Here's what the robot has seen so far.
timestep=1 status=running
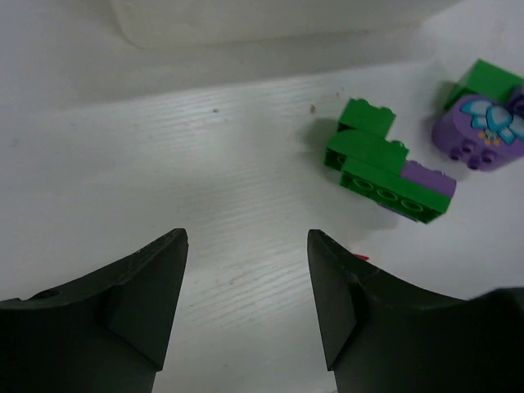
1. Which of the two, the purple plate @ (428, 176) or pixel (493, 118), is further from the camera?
Pixel (493, 118)
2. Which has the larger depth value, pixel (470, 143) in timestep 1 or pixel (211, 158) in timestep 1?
Pixel (470, 143) in timestep 1
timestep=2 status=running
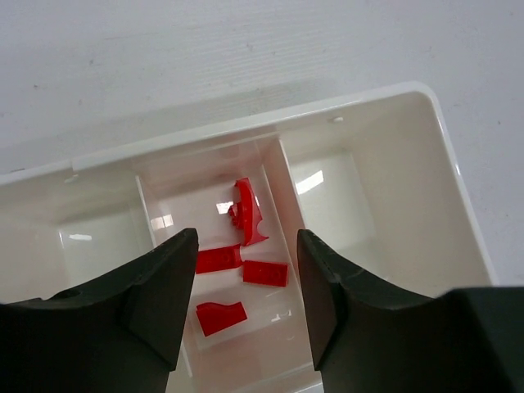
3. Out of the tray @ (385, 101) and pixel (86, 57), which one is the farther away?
Pixel (86, 57)
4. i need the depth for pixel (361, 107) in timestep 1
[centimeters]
20.4 centimetres
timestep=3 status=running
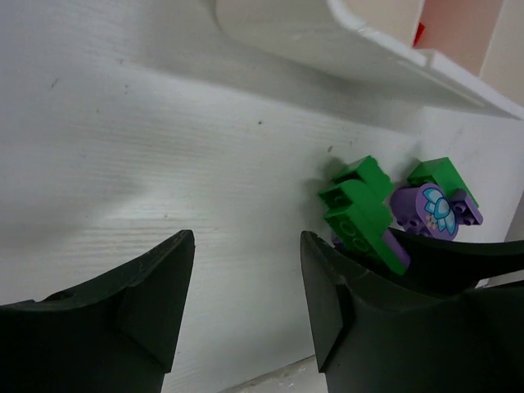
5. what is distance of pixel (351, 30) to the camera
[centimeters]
10.0 centimetres
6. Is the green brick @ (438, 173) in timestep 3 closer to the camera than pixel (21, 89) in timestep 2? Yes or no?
No
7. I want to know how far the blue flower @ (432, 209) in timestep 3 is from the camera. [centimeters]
29.6 centimetres
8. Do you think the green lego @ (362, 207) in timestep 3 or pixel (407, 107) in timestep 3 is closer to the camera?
The green lego @ (362, 207) in timestep 3
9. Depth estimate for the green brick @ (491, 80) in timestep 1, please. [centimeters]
24.0 centimetres
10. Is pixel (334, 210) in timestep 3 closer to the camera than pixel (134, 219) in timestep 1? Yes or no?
No
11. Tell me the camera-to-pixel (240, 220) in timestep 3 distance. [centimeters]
21.4 centimetres
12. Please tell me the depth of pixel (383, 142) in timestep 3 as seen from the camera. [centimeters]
28.3 centimetres
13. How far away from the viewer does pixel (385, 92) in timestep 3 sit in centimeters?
24.7 centimetres
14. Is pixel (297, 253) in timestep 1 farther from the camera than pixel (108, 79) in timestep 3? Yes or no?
Yes
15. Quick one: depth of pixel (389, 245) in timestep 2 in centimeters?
25.5 centimetres
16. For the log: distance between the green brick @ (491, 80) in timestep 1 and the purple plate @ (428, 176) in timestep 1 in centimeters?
12.1 centimetres
